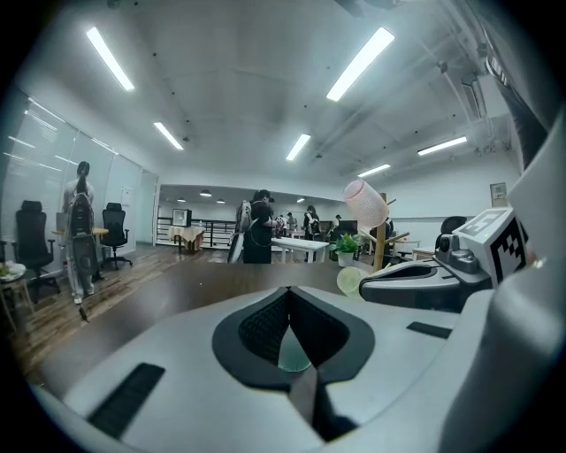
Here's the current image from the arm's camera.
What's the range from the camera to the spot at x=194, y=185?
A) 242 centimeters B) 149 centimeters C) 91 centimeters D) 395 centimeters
D)

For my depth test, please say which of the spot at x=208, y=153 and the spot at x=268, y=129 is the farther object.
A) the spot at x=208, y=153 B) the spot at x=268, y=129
A)

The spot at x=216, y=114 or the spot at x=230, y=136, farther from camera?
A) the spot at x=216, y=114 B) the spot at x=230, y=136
B)

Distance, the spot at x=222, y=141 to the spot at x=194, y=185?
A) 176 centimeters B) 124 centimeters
A)

